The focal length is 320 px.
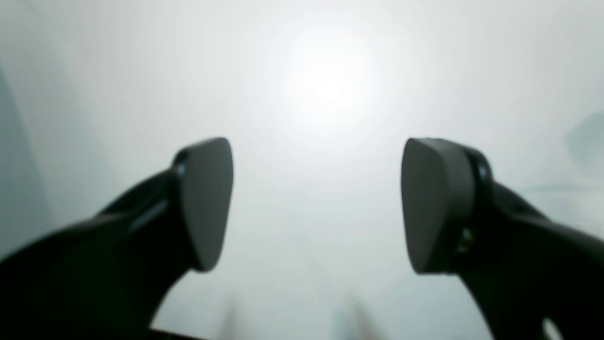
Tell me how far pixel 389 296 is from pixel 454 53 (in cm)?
18.6

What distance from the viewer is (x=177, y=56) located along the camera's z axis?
0.26 metres

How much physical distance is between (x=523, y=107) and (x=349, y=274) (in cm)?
17.4

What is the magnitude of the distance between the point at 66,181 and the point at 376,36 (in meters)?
0.26

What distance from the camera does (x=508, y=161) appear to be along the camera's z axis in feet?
0.71

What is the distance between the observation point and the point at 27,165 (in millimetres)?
252

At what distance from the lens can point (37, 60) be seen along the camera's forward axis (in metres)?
0.27

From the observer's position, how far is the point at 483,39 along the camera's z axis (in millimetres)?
240

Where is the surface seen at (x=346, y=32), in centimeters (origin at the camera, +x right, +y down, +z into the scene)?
(3.6, -10.9, 25.3)

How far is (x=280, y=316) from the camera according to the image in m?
0.21

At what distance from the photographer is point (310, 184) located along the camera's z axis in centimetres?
22.8

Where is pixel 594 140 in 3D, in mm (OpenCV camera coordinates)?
(207, -21, 213)

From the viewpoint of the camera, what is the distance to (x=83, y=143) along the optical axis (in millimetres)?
252

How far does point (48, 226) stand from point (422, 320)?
269 millimetres

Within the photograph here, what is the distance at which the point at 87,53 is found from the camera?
270 mm

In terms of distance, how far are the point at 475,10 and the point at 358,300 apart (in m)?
0.24

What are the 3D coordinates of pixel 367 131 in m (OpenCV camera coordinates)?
(0.048, -0.028, 0.232)

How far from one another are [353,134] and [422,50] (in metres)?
0.09
